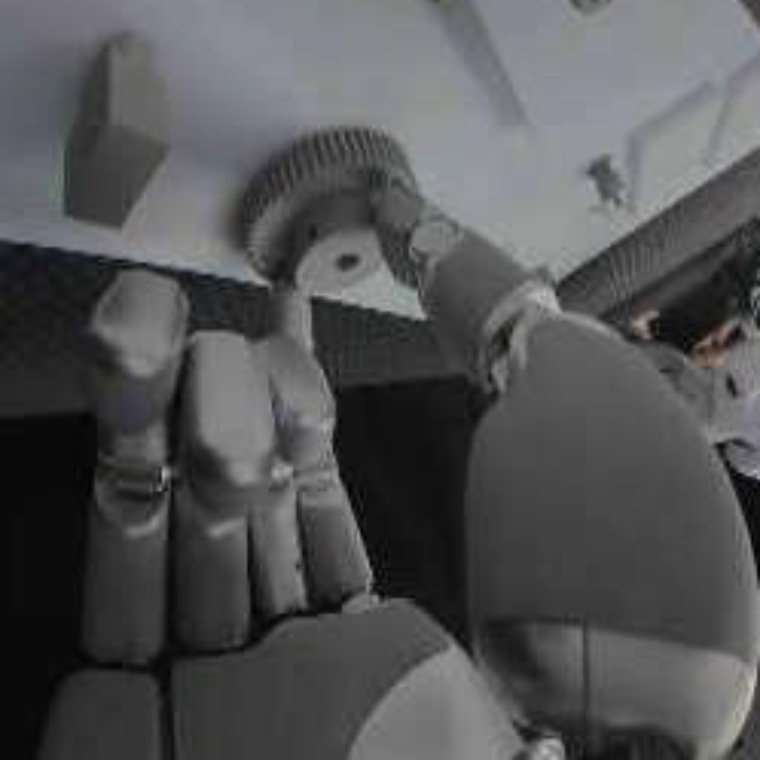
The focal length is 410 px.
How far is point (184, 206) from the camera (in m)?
0.110
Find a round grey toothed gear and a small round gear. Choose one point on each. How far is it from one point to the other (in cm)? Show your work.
Round grey toothed gear: at (352, 157), depth ≈ 10.8 cm
Small round gear: at (306, 218), depth ≈ 11.7 cm
Offset in the image plane ≈ 1.8 cm
Depth offset = 11.7 − 10.8 = 0.9 cm
Straight-line distance = √(offset in the image plane² + depth offset²) = √(1.8² + 0.9²) = 2.0 cm
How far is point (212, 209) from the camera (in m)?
0.116
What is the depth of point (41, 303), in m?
0.119
